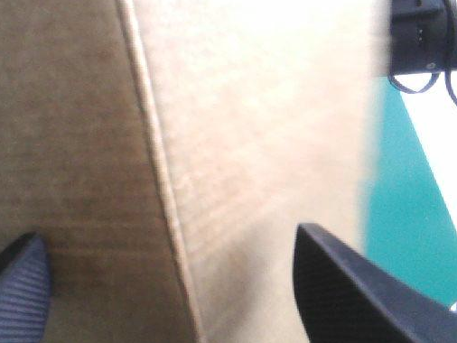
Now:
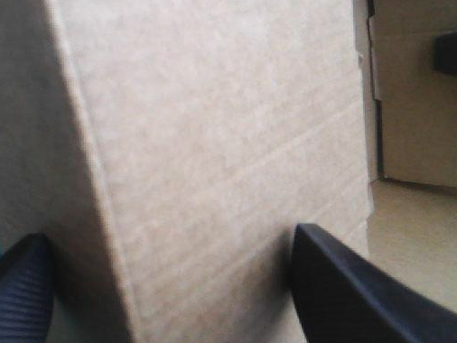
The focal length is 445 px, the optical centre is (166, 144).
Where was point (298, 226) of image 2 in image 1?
on the gripper
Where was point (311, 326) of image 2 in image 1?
on the gripper
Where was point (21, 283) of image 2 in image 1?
on the gripper
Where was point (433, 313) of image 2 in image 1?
on the gripper
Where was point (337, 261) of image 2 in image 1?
on the gripper
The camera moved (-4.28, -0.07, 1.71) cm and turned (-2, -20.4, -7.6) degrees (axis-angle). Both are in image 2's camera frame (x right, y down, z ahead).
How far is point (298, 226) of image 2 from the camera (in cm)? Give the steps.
Same point in image 1: it moves with the camera, so can't triangulate
Depth ≈ 11.5 cm
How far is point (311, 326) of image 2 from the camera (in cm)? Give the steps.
Same point in image 1: it moves with the camera, so can't triangulate
Depth ≈ 10.6 cm
